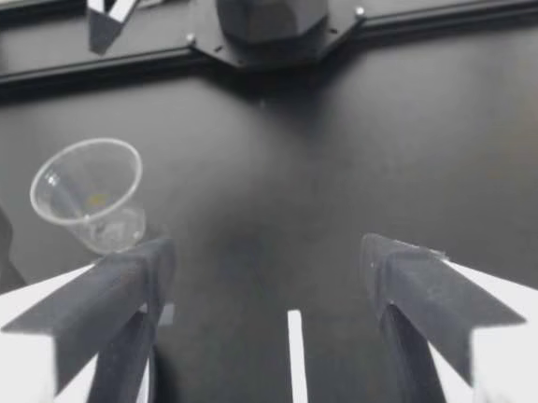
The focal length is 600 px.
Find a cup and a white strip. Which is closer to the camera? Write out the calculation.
Cup: at (82, 190), depth ≈ 53.7 cm
White strip: at (294, 316), depth ≈ 45.9 cm
Compare the depths: 45.9 < 53.7
Closer to the camera: white strip
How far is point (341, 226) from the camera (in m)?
0.504
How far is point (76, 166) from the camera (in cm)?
52.0
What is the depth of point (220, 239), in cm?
51.4
